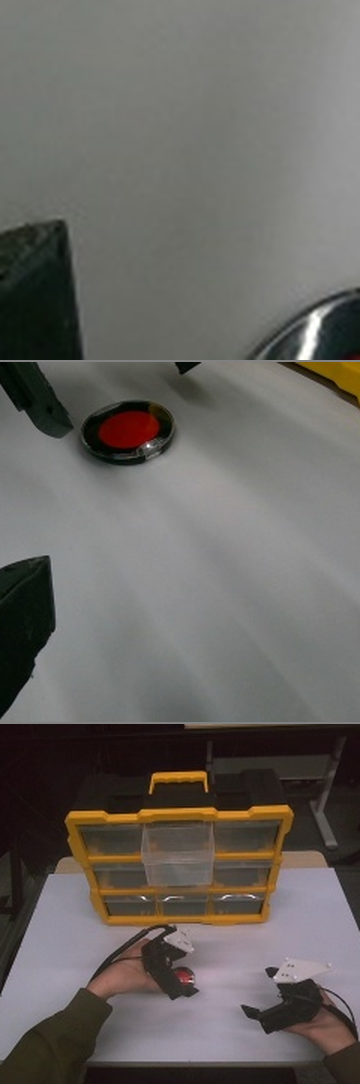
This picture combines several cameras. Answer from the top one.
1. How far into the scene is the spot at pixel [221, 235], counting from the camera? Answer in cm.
roughly 14.3 cm
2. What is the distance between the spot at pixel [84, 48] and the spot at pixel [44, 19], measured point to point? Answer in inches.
roughly 0.4 in
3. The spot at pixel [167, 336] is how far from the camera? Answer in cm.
roughly 13.8 cm
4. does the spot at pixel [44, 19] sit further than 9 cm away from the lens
yes
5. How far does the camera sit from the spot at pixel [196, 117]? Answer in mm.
roughly 152 mm
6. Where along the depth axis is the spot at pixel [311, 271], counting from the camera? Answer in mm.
roughly 137 mm
